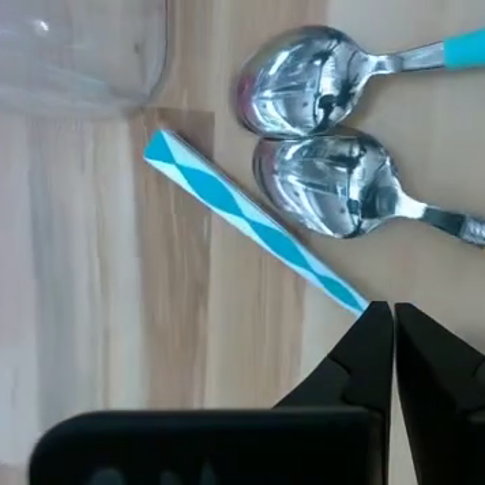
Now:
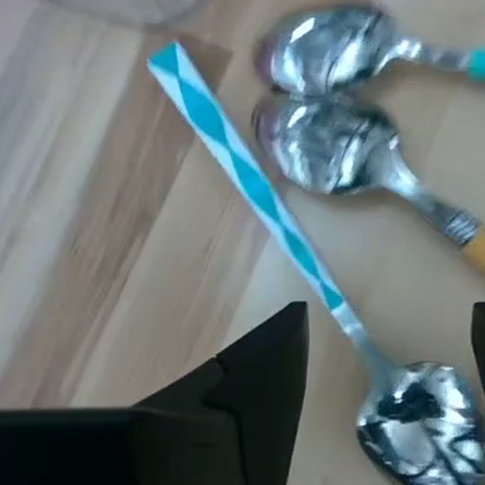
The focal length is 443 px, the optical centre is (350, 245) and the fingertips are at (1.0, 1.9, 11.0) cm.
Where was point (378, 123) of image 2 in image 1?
[367, 146]
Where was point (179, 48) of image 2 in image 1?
[165, 133]
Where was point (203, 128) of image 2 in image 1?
[216, 204]
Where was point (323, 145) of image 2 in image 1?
[325, 177]
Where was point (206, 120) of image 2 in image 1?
[215, 195]
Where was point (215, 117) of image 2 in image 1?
[223, 190]
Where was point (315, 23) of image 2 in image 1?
[281, 61]
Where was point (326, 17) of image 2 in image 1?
[289, 50]
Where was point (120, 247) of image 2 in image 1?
[190, 318]
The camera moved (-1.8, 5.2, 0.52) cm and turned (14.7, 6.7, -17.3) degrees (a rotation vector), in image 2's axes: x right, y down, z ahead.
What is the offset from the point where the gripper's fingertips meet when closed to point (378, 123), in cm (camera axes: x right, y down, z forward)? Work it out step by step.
Match in image 1: (367, 146)
Lens distortion: small
With the camera's turn undone = (367, 146) rotated by (-14.7, -6.7, 17.3) degrees = (327, 261)
Disparity in y = 261 - 123 = 138 px
Pixels from centre = 261 - 245 = 16 px
Depth = (focal length * move down - pixels from centre * move ahead) / disparity = (443 * 5.2 - 16 * 0.52) / 138 = (2303.6 - 8.32) / 138 = 2295.28 / 138 = 16.6 cm
Right of the camera = (x - centre x) * depth / focal length = (378 - 350) * 16.6 / 443 = 1.0 cm
Down from the camera = (y - centre y) * depth / focal length = (123 - 245) * 16.6 / 443 = -4.6 cm
Offset = (right, down, depth) - fingertips = (1.0, -4.6, 16.6) - (1.0, 1.9, 11.0) = (0.0, -6.5, 5.6) cm
Between the fingers? no
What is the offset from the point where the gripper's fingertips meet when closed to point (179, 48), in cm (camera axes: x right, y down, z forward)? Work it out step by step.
Match in image 1: (165, 133)
Lens distortion: small
With the camera's turn undone = (165, 133) rotated by (-14.7, -6.7, 17.3) degrees = (138, 187)
Disparity in y = 187 - 48 = 139 px
Pixels from centre = 187 - 245 = -58 px
Depth = (focal length * move down - pixels from centre * move ahead) / disparity = (443 * 5.2 - (-58) * 0.52) / 139 = (2303.6 - (-30.16)) / 139 = 2333.76 / 139 = 16.8 cm
Right of the camera: about -6.6 cm
Down from the camera: about -7.6 cm
Offset = (right, down, depth) - fingertips = (-6.6, -7.6, 16.8) - (1.0, 1.9, 11.0) = (-7.6, -9.5, 5.8) cm
Between the fingers? no
